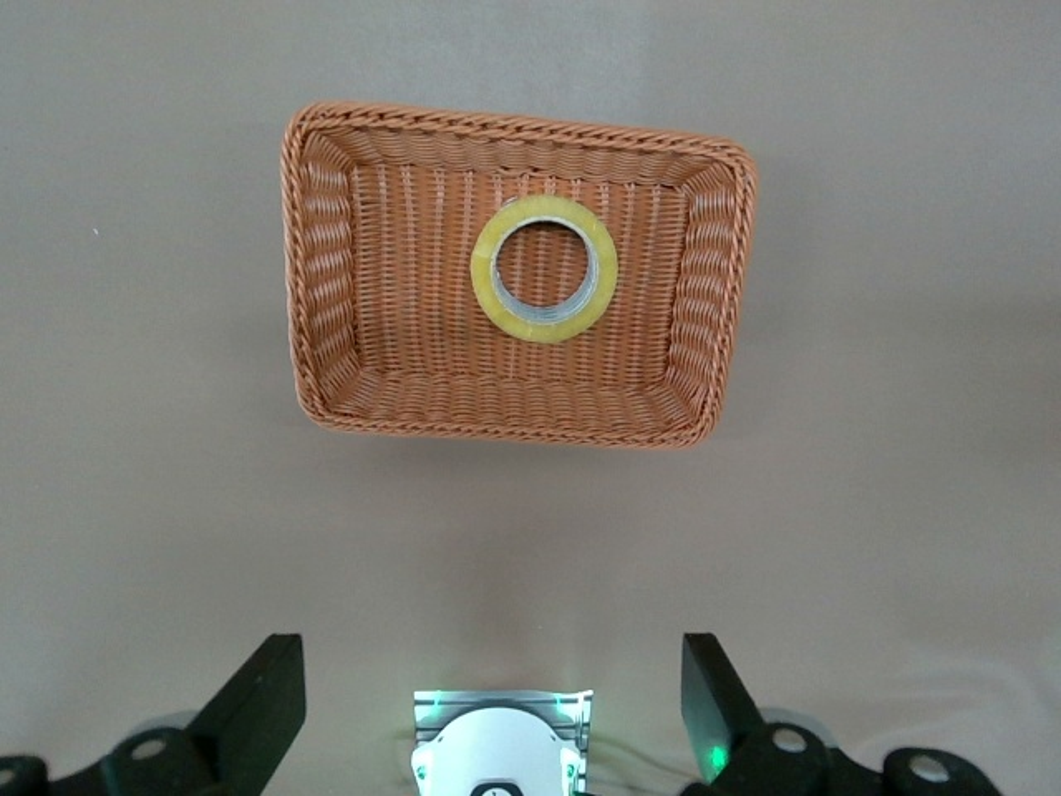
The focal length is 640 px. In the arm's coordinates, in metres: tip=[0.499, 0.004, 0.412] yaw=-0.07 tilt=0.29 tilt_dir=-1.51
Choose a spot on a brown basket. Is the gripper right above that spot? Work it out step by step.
Brown basket: pixel (392, 189)
Spot straight below the gripper: (502, 312)
Gap right in the picture ≈ -0.085 m
Gap up in the picture ≈ 0.093 m
Picture right, in the arm's axes = (cos(yaw), sin(yaw)) = (cos(-0.07), sin(-0.07)) = (0.998, -0.070)
Picture up, in the arm's axes = (-sin(yaw), cos(yaw)) = (0.070, 0.998)
Move = gap right · picture right + gap up · picture up = -0.085 · (0.998, -0.070) + 0.093 · (0.070, 0.998) = (-0.078, 0.099) m
Target = tip + move = (0.499, 0.004) + (-0.078, 0.099) = (0.421, 0.103) m
Distance to move = √((-0.078)² + 0.099²) = 0.126 m
Lined up (within 0.02 m)? 0.126 ≥ 0.02, so no
